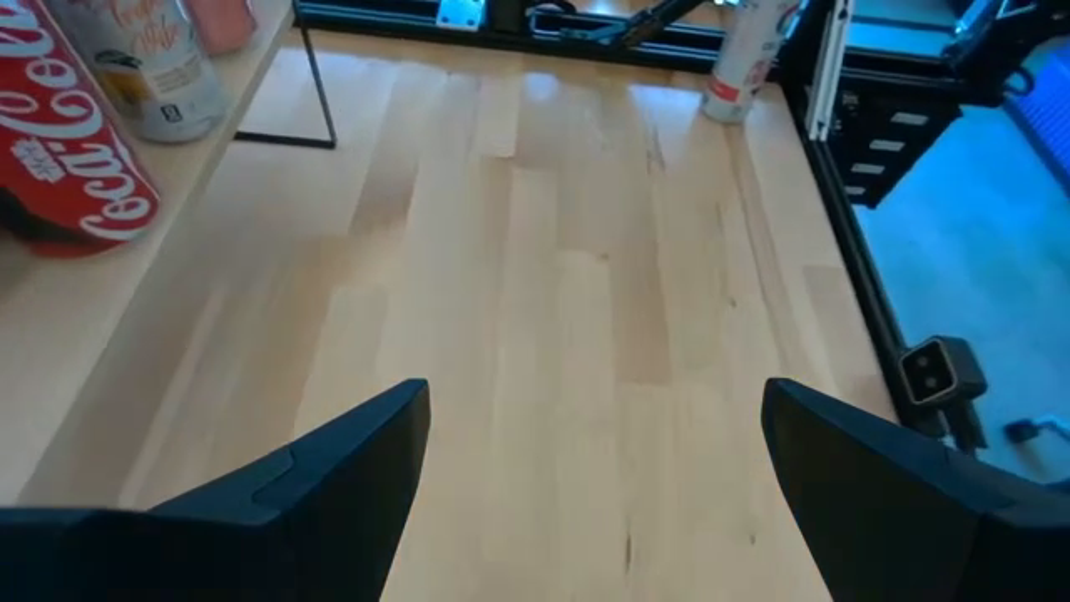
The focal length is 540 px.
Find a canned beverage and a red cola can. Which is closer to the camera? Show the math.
Canned beverage: pixel (726, 102), depth: about 60.5 cm
Red cola can: pixel (79, 199), depth: about 24.1 cm
Comparison: 24.1 < 60.5
Closer to the camera: red cola can
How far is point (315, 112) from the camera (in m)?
0.562
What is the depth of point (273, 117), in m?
0.550
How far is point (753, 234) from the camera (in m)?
0.533
